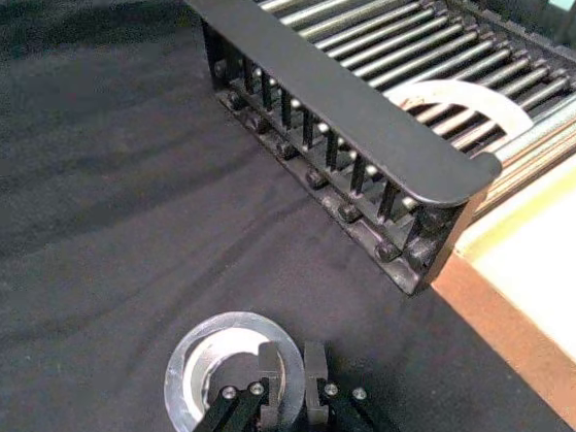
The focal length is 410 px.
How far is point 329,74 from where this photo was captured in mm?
187

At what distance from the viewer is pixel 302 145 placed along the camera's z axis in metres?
0.253

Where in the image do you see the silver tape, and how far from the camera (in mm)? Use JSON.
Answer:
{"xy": [214, 368], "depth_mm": 183}

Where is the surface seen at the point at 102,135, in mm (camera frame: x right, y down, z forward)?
(-138, -60, 298)

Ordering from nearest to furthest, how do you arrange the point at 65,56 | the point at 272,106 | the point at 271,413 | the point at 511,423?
1. the point at 271,413
2. the point at 511,423
3. the point at 272,106
4. the point at 65,56

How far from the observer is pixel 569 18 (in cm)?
29.5

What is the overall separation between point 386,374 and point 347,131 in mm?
114

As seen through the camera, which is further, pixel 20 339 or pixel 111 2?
pixel 111 2

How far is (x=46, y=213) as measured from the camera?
25.5 centimetres

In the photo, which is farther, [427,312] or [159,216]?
[159,216]

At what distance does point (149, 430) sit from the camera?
17.6 cm

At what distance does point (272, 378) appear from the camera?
15.9 cm

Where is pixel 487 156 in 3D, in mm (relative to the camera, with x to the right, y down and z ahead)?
(79, -24, 163)

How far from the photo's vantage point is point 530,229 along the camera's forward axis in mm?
235

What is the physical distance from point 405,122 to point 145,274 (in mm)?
158

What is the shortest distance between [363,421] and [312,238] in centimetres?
11.3

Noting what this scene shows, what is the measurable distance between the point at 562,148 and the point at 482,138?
61 millimetres

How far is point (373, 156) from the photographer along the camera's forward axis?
0.507 feet
